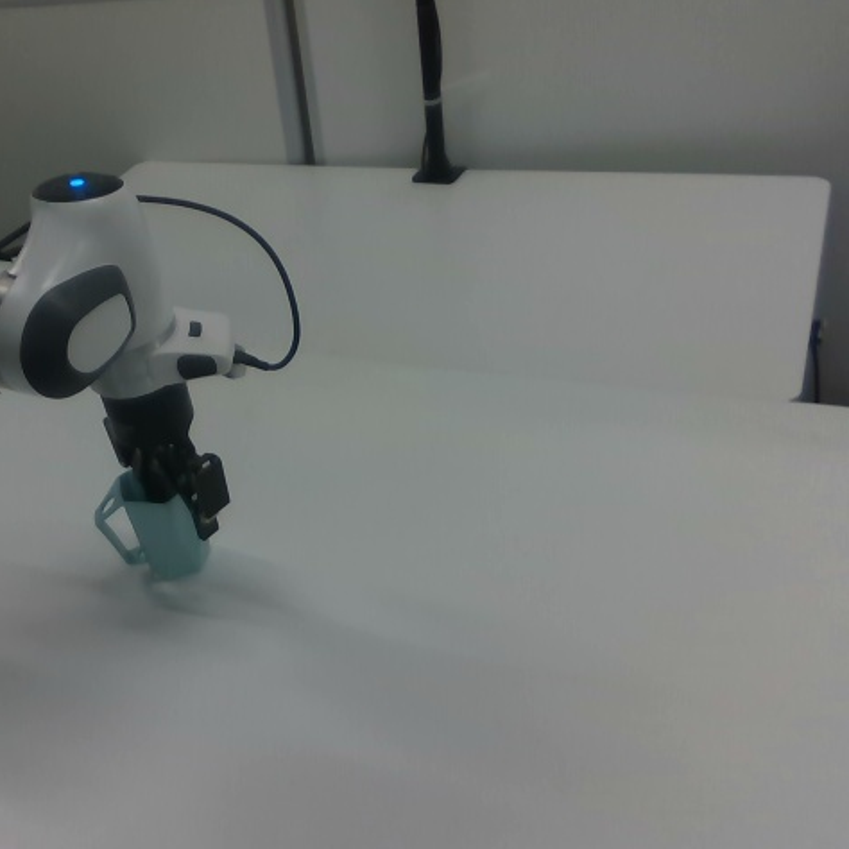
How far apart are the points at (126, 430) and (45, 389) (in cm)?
15.2
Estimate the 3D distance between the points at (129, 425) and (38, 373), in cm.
16.1
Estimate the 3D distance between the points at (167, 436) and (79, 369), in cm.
16.1
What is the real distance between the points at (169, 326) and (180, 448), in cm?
11.8
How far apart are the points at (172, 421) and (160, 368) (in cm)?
6.5
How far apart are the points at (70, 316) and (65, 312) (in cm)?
0.4
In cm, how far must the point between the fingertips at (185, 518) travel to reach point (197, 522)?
4.8
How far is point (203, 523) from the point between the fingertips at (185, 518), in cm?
4.8
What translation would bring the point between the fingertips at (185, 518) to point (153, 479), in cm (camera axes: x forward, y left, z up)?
0.1, 3.1, 3.7
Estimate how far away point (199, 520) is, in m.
0.990
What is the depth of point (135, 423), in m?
0.916
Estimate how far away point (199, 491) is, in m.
0.941
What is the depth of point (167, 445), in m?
0.944
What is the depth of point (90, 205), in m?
0.792
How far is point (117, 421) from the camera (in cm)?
92.4
